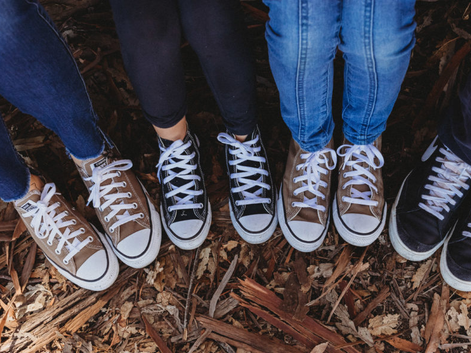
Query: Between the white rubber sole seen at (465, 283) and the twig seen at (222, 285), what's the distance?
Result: Around 40.7 cm.
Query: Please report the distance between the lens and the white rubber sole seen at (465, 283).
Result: Around 72.0 cm.
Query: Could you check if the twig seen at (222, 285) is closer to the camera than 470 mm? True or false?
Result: False.
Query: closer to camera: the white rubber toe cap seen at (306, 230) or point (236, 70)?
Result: Point (236, 70).
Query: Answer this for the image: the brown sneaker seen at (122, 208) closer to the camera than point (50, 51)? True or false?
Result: False.
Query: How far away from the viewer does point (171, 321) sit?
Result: Around 73.9 cm.
